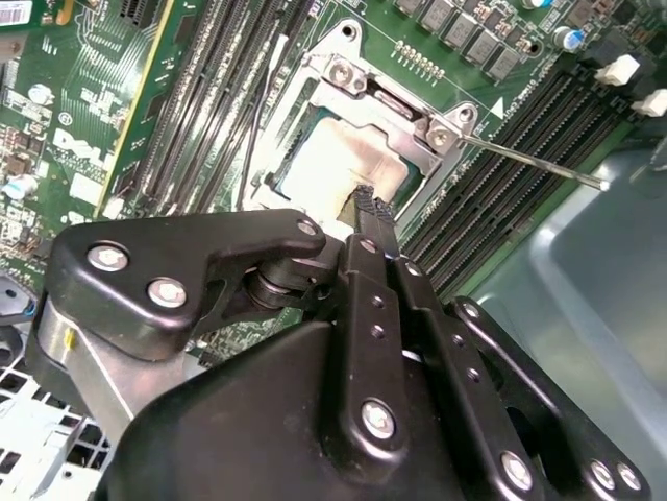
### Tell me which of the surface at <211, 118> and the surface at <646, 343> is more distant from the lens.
the surface at <211, 118>

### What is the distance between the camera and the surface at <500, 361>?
10.5cm

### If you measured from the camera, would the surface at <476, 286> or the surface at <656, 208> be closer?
the surface at <656, 208>

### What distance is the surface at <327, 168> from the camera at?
17.0cm

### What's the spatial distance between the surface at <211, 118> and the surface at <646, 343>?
17.2cm

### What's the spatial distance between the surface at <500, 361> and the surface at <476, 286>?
10.8cm

